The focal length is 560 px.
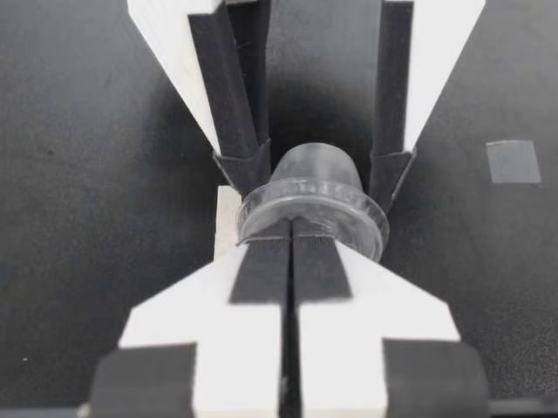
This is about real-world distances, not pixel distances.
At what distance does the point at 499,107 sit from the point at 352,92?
0.188 feet

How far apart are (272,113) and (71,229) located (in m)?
0.08

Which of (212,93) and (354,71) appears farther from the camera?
(354,71)

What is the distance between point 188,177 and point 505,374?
0.13 m

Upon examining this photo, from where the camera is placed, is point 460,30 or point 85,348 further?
point 85,348

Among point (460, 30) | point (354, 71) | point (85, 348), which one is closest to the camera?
point (460, 30)

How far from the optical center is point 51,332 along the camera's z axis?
0.18 meters

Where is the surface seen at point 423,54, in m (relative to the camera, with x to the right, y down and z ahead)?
(0.028, -0.033, 0.122)

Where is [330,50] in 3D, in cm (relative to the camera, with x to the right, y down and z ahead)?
(1.4, -6.3, 22.5)

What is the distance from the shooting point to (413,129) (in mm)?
139

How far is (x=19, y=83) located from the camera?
21.6 centimetres

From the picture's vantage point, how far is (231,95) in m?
0.14

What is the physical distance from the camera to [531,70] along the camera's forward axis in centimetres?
22.3

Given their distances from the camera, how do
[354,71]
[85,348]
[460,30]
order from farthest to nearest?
[354,71] > [85,348] > [460,30]

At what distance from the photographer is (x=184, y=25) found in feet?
0.40

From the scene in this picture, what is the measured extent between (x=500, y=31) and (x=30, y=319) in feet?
0.69

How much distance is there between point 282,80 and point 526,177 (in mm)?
99

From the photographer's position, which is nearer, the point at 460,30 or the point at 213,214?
the point at 460,30

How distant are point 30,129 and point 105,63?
0.04m

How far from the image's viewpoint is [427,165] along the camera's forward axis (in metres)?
0.20

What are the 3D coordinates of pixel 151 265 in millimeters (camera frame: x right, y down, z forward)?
(-49, 20, 188)

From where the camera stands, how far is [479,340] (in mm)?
181

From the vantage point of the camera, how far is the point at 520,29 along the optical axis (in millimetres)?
231
